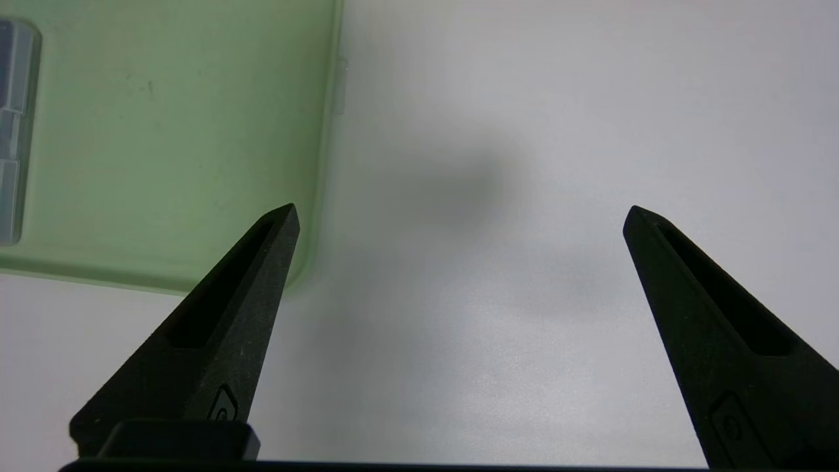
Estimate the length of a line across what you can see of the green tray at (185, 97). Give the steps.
Real span ≈ 17.3 cm
Edge pixels: (32, 146), (326, 146)
Span in the image = 326 - 32 = 294 px
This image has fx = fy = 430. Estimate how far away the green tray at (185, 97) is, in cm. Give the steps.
Depth = focal length · real span / span in the image = 430 · 17.3 / 294 = 25.3 cm
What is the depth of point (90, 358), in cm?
25.0
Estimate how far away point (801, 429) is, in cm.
6.0
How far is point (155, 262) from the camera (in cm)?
24.5
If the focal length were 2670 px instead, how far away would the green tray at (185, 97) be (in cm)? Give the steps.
Depth = focal length · real span / span in the image = 2670 · 17.3 / 294 = 157.1 cm
